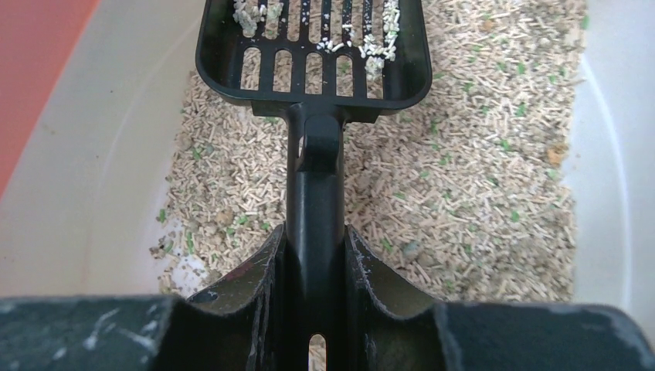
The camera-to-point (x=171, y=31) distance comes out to 254 mm.
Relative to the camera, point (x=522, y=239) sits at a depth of 167 mm.
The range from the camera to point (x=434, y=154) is 195 mm.
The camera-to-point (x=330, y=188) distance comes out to 123 mm.
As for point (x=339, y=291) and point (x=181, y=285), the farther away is point (x=181, y=285).
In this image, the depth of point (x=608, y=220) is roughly 171 mm.
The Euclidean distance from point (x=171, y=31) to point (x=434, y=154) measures 216 mm.
